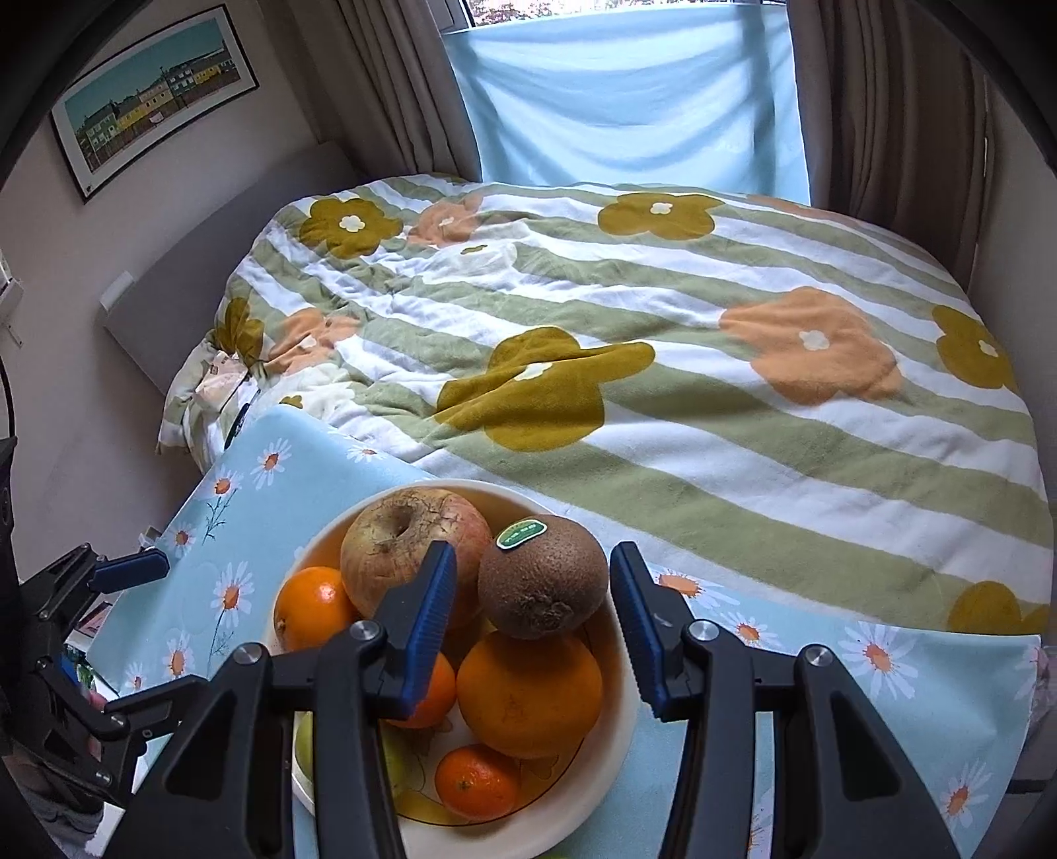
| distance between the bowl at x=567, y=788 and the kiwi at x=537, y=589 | 94 mm. |
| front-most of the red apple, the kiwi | The kiwi. |
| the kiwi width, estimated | 45 mm. |
